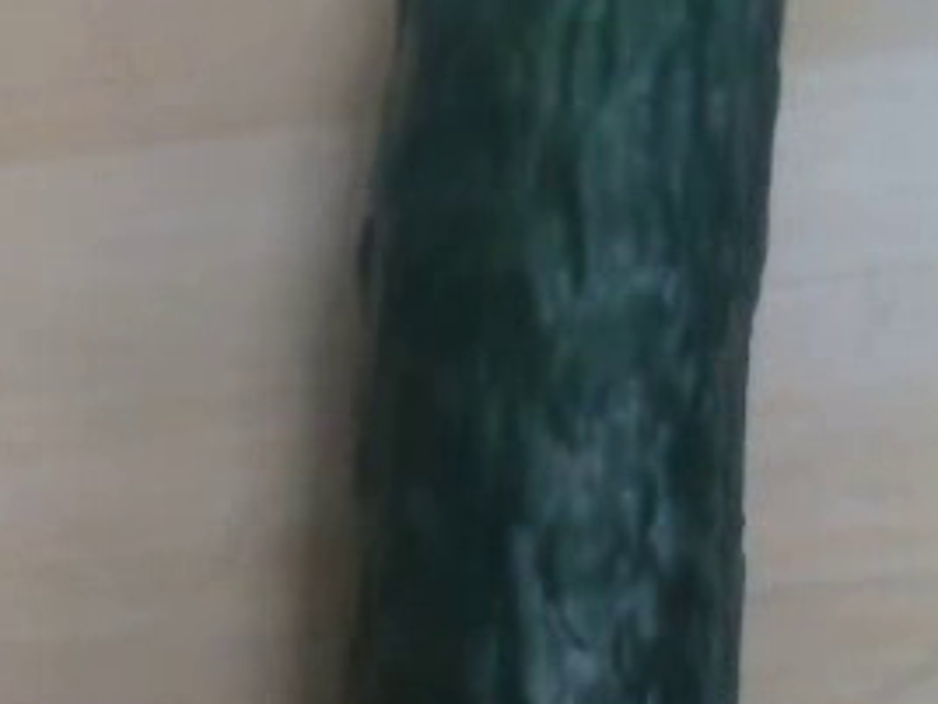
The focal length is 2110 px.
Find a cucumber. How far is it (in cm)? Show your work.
Position in the image: (561, 253)
Edge pixels: (357, 539), (738, 559)
Span in pixels = sqrt((738 - 357)^2 + (559 - 539)^2) = 382 px
Physical span: about 3.2 cm
Depth = focal length * physical span / span in pixels = 2110 * 3.2 / 382 = 17.7 cm
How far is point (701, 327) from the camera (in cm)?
18.0
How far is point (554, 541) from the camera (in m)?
0.173
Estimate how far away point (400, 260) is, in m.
0.187
